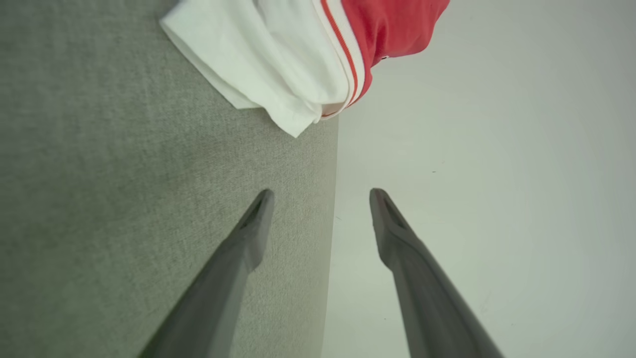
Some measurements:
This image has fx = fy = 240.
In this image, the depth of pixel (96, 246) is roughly 8.5 centimetres.
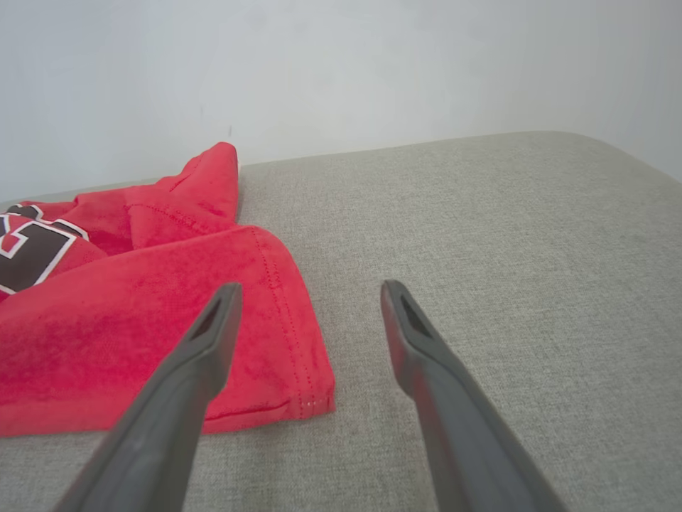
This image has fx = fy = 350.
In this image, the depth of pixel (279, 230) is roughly 25.1 centimetres.
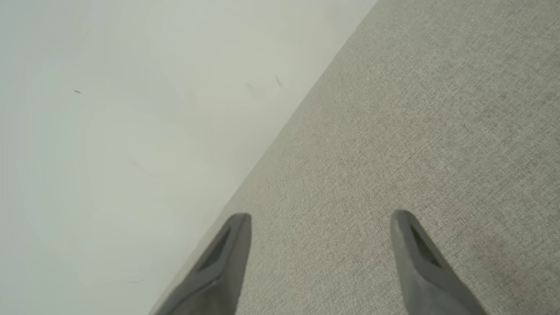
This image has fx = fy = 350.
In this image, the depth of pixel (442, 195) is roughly 15.3 centimetres.
